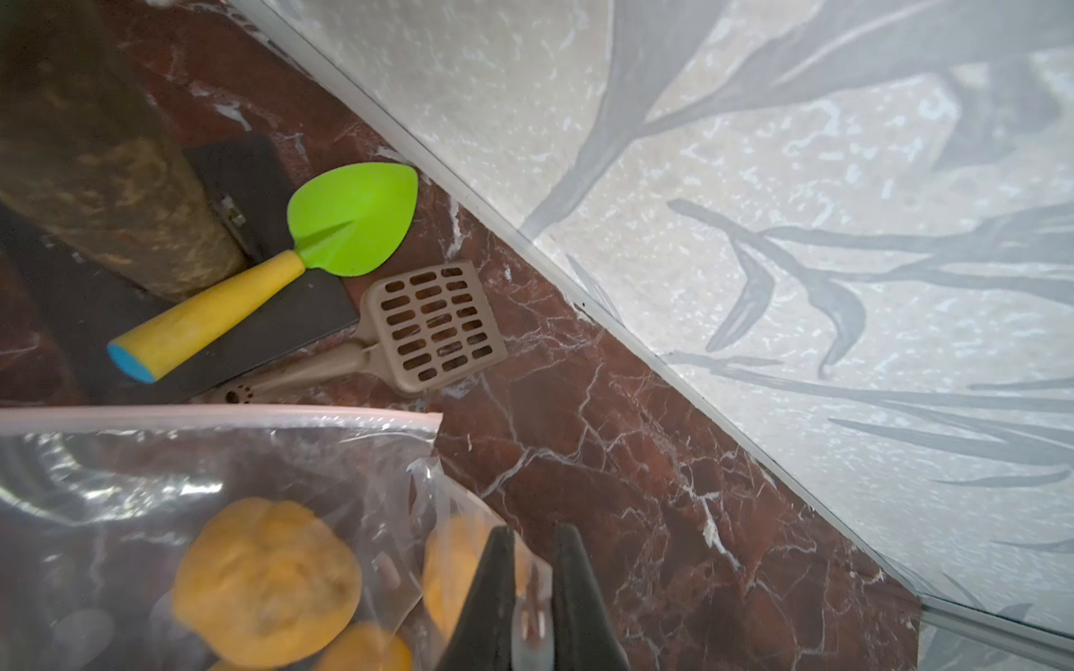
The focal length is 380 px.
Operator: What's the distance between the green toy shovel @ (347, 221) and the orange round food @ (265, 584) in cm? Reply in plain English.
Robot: My estimate is 21.4 centimeters.
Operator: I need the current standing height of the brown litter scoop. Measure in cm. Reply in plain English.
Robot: It stands 2.6 centimeters high.
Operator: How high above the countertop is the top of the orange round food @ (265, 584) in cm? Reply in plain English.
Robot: It reaches 5.7 centimeters.
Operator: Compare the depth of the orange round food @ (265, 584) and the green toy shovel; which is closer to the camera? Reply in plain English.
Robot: The orange round food, it seems.
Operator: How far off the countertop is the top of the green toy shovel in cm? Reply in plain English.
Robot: It reaches 5.2 centimeters.
